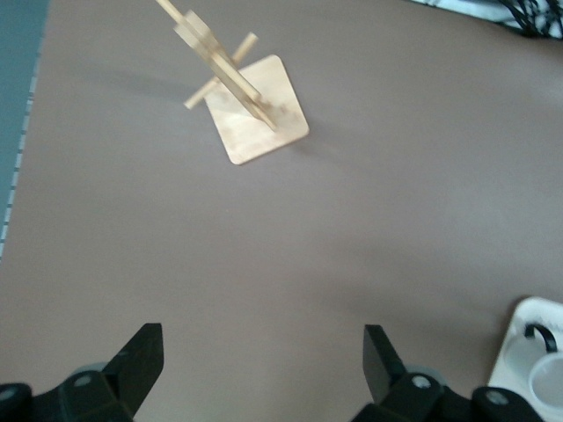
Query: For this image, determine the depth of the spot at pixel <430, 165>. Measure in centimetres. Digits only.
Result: 63.0
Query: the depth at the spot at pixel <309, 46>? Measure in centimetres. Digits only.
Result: 63.6
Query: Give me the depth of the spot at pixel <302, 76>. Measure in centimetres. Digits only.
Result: 64.1
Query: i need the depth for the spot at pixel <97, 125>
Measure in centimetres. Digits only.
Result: 68.7
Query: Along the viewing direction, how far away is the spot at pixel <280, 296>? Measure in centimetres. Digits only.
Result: 67.5
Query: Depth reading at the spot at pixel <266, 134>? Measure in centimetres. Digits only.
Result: 64.7
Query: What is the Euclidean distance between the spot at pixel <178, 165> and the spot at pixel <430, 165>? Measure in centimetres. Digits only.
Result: 48.5
